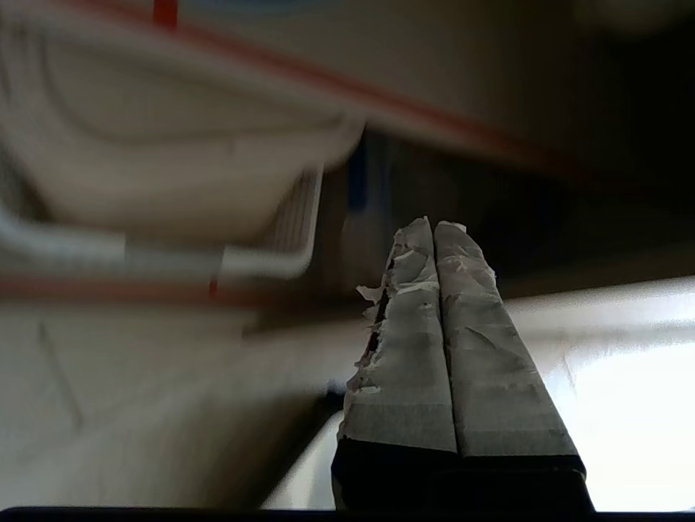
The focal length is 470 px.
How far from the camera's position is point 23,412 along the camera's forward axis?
56.7 cm

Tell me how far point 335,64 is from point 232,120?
3.76 inches

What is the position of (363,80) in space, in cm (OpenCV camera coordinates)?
(1.0, -10.3, 27.0)

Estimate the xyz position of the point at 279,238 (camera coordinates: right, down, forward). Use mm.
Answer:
(-70, -24, 509)

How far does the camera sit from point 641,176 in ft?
1.40

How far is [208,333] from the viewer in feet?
2.25

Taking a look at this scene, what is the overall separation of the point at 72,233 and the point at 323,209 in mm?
284

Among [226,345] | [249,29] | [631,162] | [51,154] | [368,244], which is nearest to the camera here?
[249,29]

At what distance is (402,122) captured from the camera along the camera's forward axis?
0.946 ft

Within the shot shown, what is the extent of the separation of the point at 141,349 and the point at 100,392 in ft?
0.22

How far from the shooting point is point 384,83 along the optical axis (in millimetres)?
277

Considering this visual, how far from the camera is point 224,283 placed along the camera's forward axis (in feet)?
2.06

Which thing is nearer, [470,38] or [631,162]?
[470,38]

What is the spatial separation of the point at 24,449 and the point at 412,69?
0.59 m

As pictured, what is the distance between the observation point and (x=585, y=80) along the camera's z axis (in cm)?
39.4

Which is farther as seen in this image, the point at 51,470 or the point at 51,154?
the point at 51,470

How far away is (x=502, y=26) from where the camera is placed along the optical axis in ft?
1.13

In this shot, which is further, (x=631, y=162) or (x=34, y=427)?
(x=34, y=427)

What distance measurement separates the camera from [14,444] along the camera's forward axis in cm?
55.8

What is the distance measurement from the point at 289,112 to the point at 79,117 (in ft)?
0.42

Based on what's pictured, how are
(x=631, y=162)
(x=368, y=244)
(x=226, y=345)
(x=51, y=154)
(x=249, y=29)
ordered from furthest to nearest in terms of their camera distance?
(x=226, y=345)
(x=368, y=244)
(x=631, y=162)
(x=51, y=154)
(x=249, y=29)

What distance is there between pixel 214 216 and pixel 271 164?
12.7 centimetres

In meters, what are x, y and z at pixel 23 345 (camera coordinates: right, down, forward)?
(-0.374, 0.098, 0.577)
